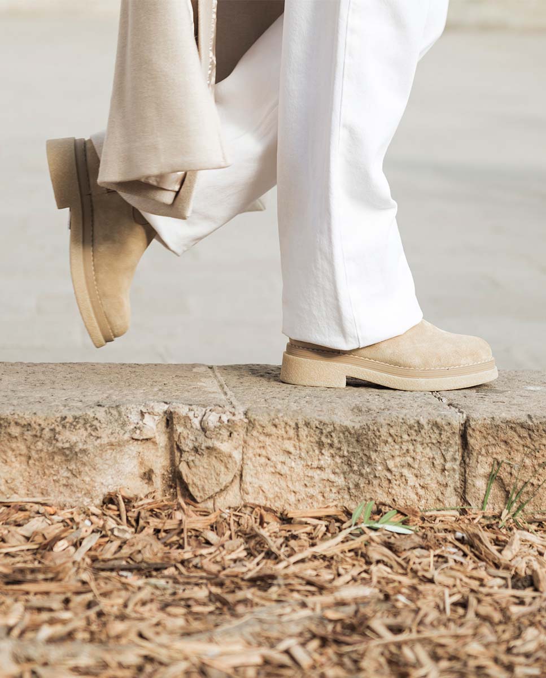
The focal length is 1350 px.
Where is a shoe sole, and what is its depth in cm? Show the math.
Position in the image: (378, 373)
Edges: (282, 366), (496, 377)
Apparent size = sqrt((496 - 282)^2 + (377 - 366)^2) = 214 px
Real size ≈ 27.3 cm
Distance = focal length * real size / apparent size = 1350 * 27.3 / 214 = 172.2 cm
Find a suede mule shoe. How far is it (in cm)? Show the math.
Position in the image: (394, 363)
Edges: (282, 365), (494, 360)
Apparent size = sqrt((494 - 282)^2 + (365 - 360)^2) = 212 px
Real size ≈ 27.0 cm
Distance = focal length * real size / apparent size = 1350 * 27.0 / 212 = 171.9 cm
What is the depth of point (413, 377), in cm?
172.0
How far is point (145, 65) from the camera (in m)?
1.582
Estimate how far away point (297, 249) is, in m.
1.679
